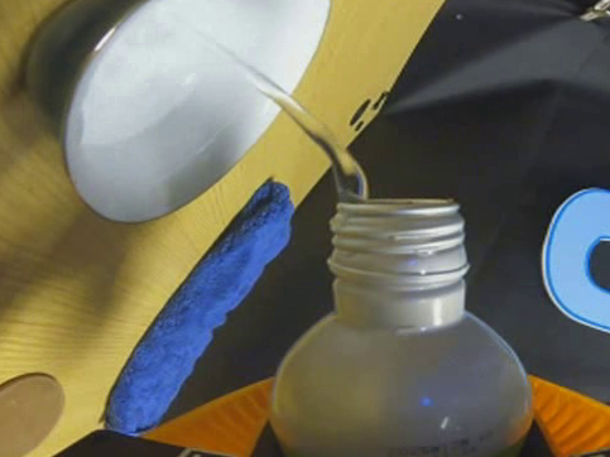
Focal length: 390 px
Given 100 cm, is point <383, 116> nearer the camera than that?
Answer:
Yep.
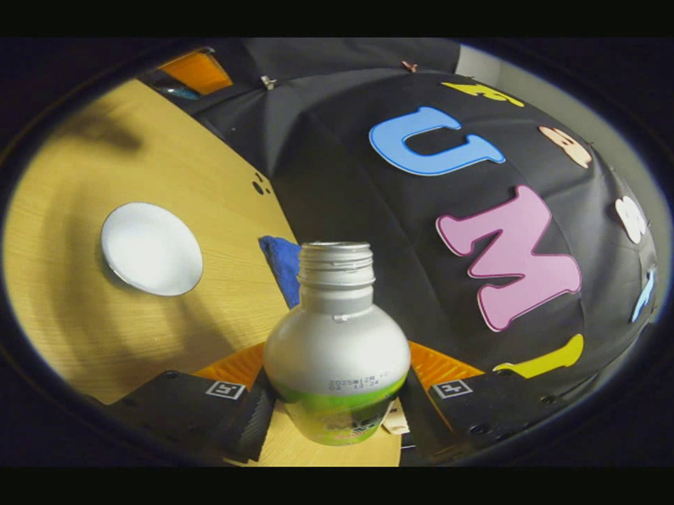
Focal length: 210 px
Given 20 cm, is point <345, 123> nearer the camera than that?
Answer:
Nope.
